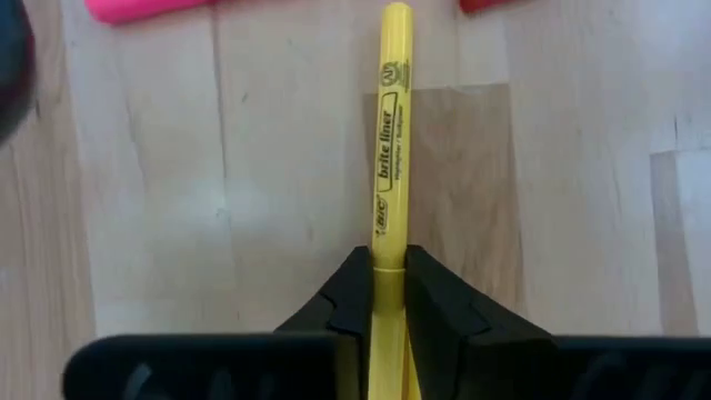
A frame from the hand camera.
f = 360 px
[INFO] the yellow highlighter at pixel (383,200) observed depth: 0.08 metres
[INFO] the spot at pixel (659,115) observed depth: 0.09 metres
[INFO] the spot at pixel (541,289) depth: 0.10 metres
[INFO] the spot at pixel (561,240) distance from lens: 0.09 metres
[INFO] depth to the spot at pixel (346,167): 0.09 metres
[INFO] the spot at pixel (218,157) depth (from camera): 0.09 metres
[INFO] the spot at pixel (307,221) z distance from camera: 0.09 metres
